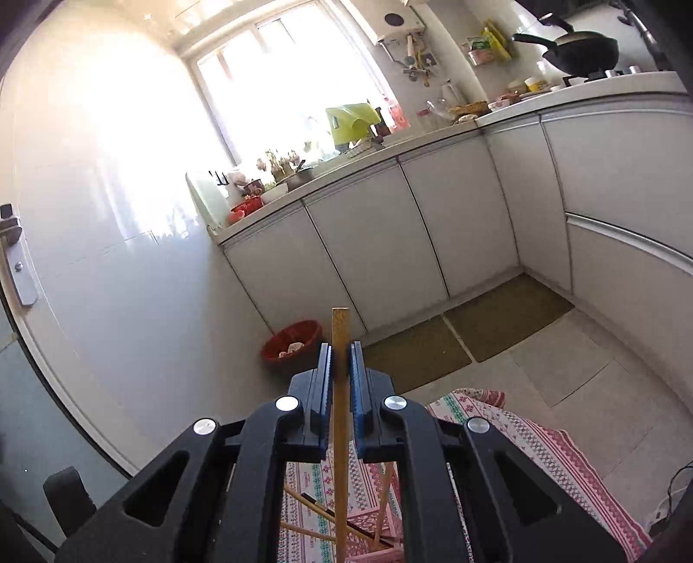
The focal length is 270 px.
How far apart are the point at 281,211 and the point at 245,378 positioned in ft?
2.106

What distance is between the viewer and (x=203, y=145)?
1189 mm

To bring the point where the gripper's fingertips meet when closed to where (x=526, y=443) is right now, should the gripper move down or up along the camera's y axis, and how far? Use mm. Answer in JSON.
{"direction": "down", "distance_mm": 230}

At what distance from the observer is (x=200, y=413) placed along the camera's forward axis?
58.2 centimetres

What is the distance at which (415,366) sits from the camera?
0.995 m

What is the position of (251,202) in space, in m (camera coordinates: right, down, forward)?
(-0.413, -0.383, 1.136)

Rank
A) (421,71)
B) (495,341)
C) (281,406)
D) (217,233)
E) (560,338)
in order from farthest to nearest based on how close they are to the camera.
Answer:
(421,71) → (217,233) → (495,341) → (560,338) → (281,406)

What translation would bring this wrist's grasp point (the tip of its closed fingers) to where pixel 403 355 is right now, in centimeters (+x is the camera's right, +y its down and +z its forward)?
(25.7, 25.6, 95.4)

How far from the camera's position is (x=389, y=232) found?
103.3 cm

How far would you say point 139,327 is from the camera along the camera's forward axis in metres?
0.507

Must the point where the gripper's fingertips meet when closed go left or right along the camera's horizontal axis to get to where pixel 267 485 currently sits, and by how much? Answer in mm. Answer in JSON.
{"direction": "left", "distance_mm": 17}

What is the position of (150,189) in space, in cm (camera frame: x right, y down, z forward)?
(-64.9, -33.1, 69.2)

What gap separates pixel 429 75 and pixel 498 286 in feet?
4.313

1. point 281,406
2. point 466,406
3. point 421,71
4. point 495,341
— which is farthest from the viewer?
point 421,71

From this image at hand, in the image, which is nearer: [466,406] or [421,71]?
[466,406]

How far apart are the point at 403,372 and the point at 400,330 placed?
10.23 inches

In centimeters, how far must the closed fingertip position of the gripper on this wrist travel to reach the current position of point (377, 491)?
41.3

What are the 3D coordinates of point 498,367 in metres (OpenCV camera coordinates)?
(0.539, 0.279, 0.776)

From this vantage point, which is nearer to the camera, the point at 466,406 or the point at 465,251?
the point at 466,406

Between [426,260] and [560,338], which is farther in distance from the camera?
[426,260]

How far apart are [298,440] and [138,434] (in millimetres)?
572

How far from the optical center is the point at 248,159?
1.501m

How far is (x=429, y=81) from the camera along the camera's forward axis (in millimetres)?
1214

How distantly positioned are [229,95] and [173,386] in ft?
5.835

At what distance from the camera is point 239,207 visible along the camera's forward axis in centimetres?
111.4

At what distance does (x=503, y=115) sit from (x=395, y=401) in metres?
1.003

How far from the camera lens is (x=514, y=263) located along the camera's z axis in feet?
3.555
